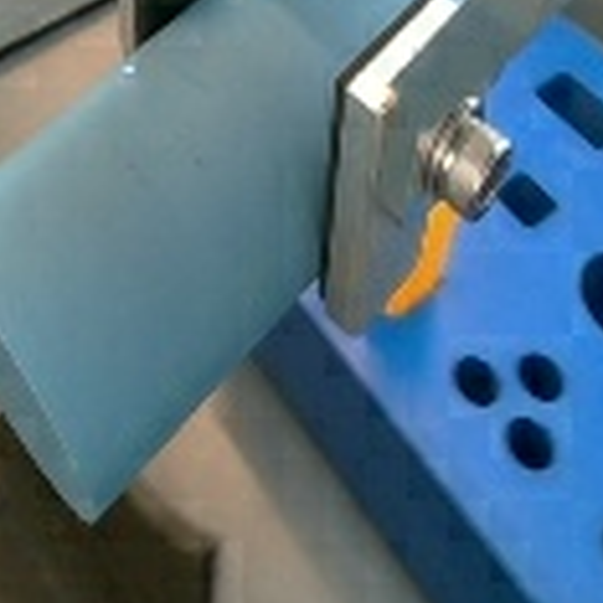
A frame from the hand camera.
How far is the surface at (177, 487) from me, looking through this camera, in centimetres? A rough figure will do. around 33 cm
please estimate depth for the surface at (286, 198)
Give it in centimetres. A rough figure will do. around 13 cm
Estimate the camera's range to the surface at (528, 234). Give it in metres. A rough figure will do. around 0.37 m
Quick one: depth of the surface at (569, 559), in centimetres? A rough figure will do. around 28 cm
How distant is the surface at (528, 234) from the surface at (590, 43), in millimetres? around 131 mm
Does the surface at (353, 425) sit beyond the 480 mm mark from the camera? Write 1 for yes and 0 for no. 0
